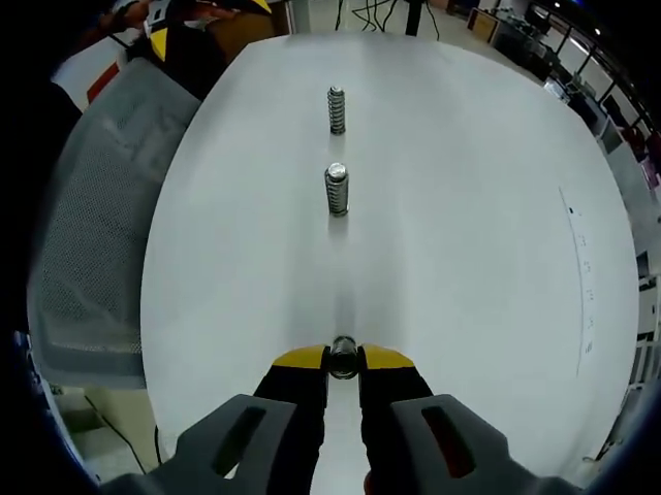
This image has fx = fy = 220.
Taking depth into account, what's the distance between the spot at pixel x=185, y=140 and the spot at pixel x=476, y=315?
about 16 inches
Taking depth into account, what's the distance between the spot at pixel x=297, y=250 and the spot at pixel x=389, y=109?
about 8 inches
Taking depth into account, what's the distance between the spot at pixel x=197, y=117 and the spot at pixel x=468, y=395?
about 19 inches
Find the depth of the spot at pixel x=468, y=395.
about 5 inches
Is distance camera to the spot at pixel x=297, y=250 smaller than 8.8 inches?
yep
